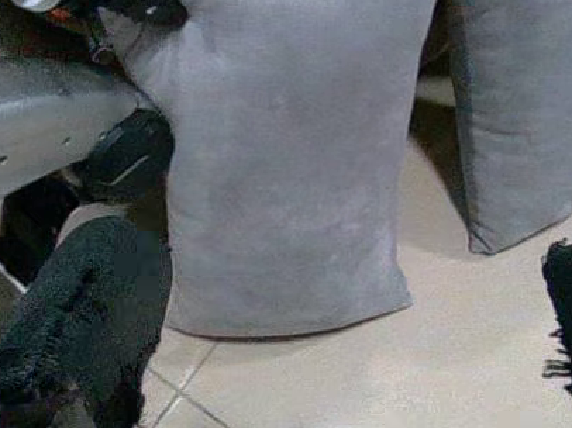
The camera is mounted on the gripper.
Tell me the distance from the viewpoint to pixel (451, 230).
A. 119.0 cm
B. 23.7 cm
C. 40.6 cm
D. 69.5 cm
D

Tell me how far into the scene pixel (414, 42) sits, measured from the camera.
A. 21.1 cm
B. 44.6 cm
B

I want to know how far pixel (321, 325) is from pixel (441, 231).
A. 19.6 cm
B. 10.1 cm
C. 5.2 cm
A

